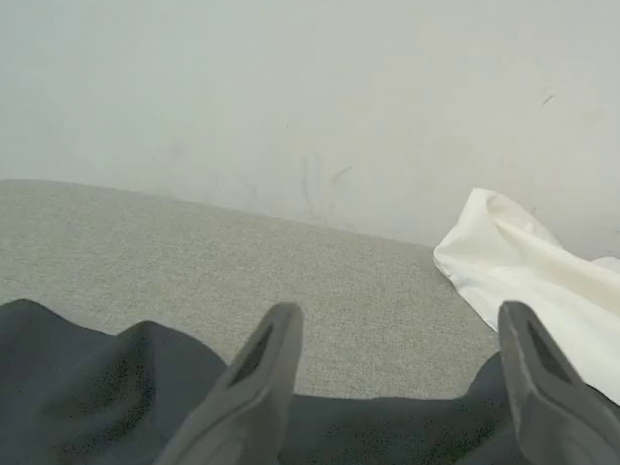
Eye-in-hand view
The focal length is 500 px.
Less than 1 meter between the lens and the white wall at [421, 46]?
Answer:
Yes
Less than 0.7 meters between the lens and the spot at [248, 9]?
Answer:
Yes
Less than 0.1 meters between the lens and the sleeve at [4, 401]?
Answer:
No
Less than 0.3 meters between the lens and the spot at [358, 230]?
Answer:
No
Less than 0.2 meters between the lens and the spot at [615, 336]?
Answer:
No
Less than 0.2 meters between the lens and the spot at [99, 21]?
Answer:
No
